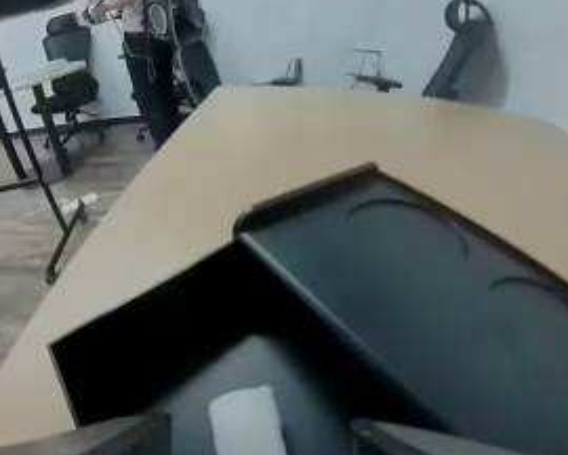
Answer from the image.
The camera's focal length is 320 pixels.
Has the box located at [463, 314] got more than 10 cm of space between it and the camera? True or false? true
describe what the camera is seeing A wrist or gripper camera looks down at an open black box with a white item inside, on a light wood table in a room with office chairs and a person standing in the background.
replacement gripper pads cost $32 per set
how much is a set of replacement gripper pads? $32
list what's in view table, black box with lid, white item, gripper jaws, office chairs, person
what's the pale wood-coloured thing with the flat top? a table
